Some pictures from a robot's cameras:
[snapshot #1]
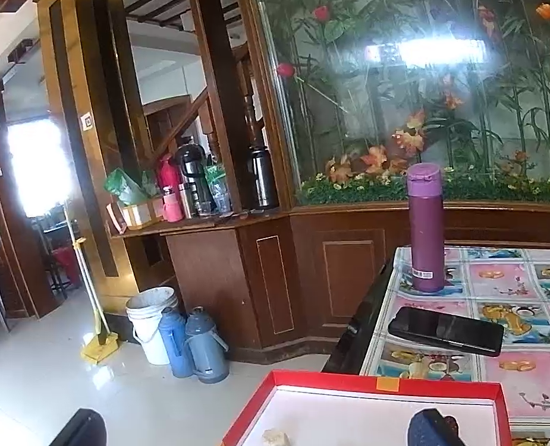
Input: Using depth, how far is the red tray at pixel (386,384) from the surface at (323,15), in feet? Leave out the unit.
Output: 5.1
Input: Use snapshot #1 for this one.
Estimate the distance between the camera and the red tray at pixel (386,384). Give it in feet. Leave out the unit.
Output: 1.1
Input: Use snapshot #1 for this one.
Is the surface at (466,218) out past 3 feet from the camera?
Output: yes
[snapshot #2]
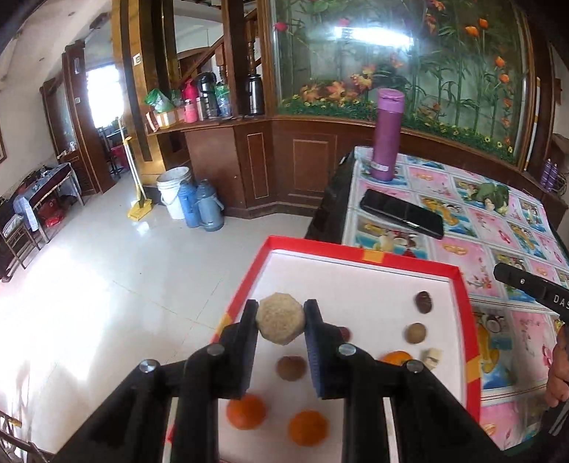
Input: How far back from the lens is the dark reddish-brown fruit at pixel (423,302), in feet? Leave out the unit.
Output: 0.7
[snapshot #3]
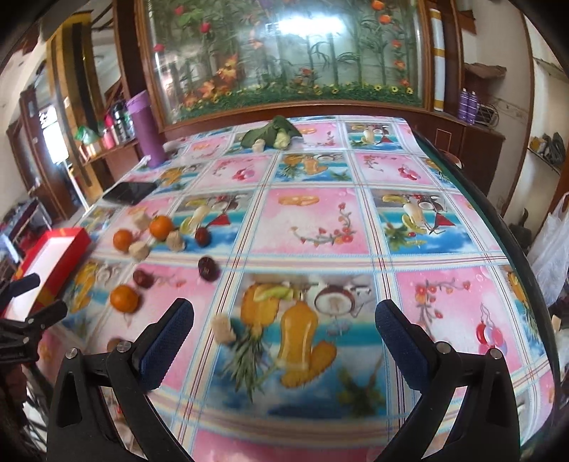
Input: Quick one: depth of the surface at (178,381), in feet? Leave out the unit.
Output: 0.4
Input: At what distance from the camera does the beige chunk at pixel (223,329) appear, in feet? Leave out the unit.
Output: 0.5
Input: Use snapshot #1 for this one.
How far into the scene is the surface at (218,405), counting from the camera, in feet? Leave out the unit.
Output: 4.8
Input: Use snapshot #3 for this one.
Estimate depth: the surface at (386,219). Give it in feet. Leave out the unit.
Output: 0.8
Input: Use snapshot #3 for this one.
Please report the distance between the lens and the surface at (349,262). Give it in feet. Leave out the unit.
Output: 0.7
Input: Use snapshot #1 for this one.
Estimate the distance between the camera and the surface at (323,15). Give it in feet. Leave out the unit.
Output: 4.7
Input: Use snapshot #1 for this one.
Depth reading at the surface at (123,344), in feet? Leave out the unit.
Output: 7.1
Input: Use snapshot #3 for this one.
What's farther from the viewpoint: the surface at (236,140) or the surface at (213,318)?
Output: surface at (236,140)
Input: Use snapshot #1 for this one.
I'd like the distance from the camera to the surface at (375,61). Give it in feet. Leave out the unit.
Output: 4.6
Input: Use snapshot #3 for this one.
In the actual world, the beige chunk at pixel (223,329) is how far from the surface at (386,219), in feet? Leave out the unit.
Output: 0.7
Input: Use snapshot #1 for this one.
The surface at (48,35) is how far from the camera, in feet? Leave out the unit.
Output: 6.0
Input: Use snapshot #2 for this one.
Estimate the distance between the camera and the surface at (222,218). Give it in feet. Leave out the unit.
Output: 5.4
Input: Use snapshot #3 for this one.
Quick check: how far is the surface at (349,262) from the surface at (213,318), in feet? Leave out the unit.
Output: 0.4
